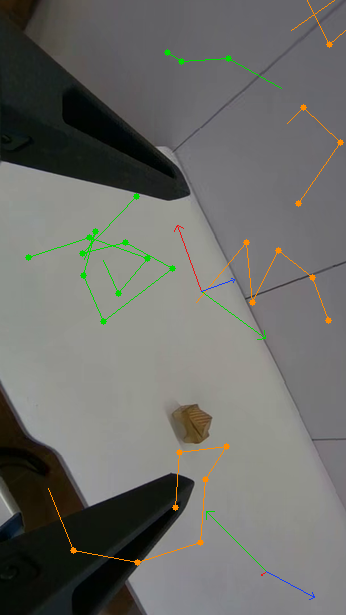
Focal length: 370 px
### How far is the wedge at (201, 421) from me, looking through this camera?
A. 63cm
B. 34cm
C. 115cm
A

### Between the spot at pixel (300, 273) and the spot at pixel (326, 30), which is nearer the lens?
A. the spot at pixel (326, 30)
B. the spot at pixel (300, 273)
A

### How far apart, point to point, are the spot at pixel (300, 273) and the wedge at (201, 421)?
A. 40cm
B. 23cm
A

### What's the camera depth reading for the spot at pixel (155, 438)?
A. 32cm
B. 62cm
B

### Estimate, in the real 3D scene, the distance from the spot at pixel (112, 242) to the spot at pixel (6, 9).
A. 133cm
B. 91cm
B

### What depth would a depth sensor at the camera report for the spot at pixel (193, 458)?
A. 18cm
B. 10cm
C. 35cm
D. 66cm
D

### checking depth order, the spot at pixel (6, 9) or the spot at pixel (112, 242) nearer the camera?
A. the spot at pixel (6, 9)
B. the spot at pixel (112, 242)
B

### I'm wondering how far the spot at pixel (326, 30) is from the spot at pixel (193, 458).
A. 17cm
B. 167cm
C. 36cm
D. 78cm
D

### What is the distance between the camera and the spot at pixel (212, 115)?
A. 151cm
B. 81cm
B

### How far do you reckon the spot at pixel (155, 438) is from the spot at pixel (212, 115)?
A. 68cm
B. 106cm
A

